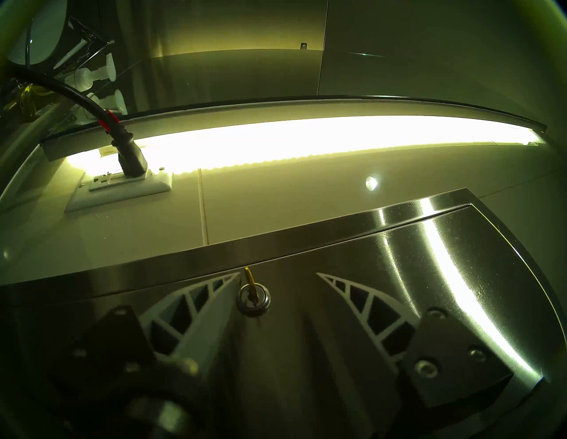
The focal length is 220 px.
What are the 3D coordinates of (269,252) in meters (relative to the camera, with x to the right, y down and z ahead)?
(-0.008, 0.027, 0.165)

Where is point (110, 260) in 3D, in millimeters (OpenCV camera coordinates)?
(-138, 35, 159)

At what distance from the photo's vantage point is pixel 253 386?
106 millimetres

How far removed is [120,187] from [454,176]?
1.365 feet

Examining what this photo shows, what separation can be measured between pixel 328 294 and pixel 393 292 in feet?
0.16

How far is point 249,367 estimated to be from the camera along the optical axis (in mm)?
112

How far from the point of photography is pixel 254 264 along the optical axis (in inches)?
6.17

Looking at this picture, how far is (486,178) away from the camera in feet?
0.90

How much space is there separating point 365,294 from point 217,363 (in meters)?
0.10

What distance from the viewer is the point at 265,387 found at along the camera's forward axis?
0.10 m

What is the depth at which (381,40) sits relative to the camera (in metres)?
0.88

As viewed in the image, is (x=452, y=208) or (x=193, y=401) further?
(x=452, y=208)

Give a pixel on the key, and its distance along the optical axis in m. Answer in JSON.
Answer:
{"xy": [252, 285], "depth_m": 0.142}

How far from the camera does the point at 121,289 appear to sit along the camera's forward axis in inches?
5.42

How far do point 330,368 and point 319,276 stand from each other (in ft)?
0.19

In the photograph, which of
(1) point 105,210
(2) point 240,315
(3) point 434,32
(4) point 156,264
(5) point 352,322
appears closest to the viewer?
(5) point 352,322

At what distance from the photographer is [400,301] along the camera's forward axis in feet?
0.46

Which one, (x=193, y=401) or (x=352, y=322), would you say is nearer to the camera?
(x=193, y=401)
